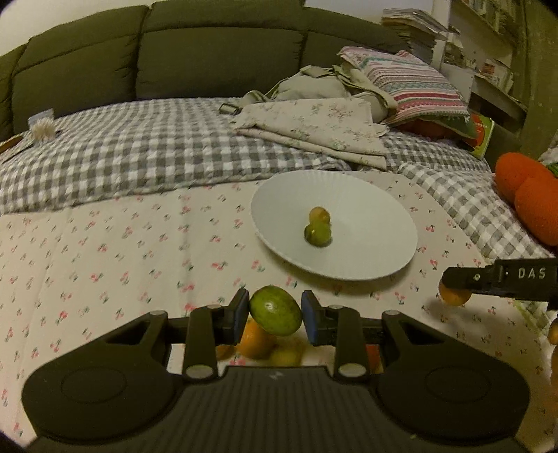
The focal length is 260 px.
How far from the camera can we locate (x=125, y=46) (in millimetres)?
609

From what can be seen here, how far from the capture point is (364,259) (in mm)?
291

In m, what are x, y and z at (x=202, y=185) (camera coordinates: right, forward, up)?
(-0.114, 0.390, 0.076)

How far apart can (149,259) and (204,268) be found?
6.9cm

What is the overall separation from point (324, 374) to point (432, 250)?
13.17 inches

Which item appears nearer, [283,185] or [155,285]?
[155,285]

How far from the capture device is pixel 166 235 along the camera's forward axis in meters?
0.308

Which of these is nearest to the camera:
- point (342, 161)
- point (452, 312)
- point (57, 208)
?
point (452, 312)

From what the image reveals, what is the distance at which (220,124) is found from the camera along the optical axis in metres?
0.484

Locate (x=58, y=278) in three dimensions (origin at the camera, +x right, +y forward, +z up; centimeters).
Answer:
(-26.9, 23.3, -5.4)

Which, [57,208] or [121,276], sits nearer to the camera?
[121,276]

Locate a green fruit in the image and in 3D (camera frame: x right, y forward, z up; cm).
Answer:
(276, 314), at (0.0, 14.1, -4.5)

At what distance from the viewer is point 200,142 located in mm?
414

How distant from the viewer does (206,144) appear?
0.414 metres

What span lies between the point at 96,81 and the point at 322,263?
931 millimetres

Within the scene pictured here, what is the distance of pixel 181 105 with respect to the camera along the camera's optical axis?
64.8 cm

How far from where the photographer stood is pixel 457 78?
0.984 metres

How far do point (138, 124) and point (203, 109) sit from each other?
0.219 m
